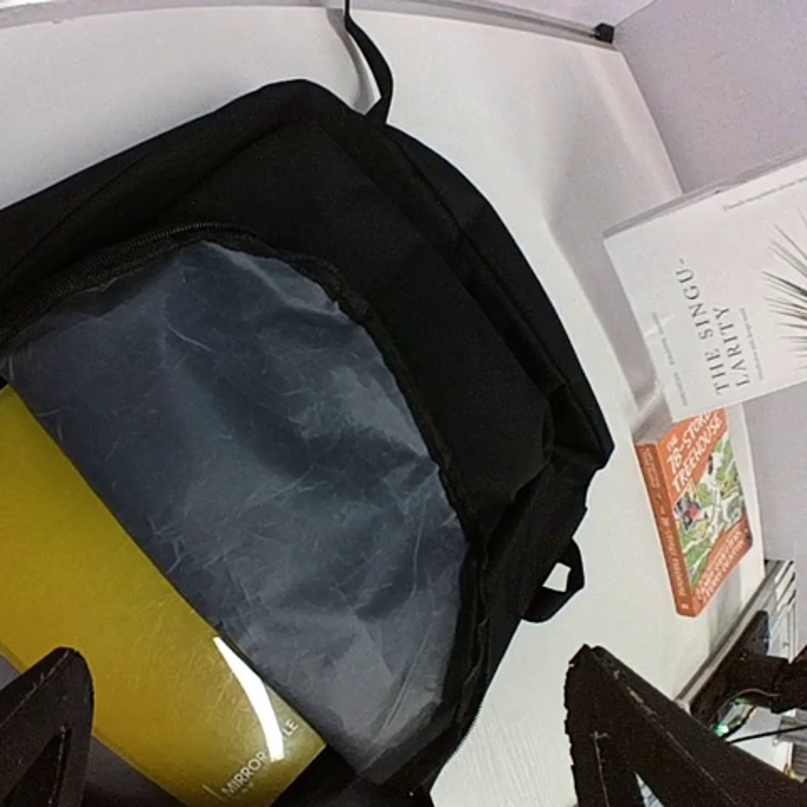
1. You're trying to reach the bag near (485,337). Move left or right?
Right, as far as I can tell.
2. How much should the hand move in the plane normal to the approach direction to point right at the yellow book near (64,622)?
Go 4.6 in to the left and 3.7 in down.
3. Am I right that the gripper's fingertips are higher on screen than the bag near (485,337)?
No.
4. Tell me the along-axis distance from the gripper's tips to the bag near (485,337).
Around 8.5 in forward.
